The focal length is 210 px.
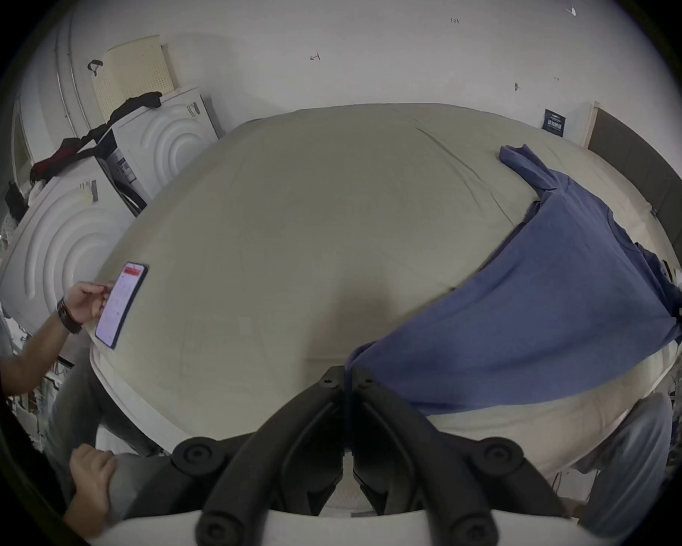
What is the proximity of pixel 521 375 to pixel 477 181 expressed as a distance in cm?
28.7

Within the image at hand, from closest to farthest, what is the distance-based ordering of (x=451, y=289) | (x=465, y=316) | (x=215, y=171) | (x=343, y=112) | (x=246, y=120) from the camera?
(x=465, y=316) → (x=451, y=289) → (x=215, y=171) → (x=343, y=112) → (x=246, y=120)

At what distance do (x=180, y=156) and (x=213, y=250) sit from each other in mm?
830

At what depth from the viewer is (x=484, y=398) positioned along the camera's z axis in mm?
114

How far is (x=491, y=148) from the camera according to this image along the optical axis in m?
0.350

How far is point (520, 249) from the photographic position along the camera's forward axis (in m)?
0.176

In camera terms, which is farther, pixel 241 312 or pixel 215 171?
pixel 215 171

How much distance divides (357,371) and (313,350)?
8.4cm

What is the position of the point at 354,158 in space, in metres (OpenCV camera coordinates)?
(0.024, -0.211, 0.352)

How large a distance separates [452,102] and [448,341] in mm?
1127

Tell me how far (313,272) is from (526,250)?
23.8 centimetres

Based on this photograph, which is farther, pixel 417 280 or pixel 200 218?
pixel 200 218

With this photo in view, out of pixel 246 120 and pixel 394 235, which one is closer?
pixel 394 235

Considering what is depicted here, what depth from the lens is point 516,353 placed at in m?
0.128

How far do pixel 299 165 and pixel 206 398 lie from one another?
38.8 centimetres

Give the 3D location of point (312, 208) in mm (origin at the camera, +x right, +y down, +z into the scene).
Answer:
(-39, -87, 278)

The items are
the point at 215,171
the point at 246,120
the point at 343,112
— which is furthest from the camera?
the point at 246,120

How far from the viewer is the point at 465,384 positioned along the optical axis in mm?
121

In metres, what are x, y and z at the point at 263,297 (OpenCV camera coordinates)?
(-0.080, 0.025, 0.208)

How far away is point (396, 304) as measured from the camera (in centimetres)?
18.2

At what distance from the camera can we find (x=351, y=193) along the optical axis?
28.5cm

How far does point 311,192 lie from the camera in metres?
0.303

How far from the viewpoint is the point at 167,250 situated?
0.970 feet
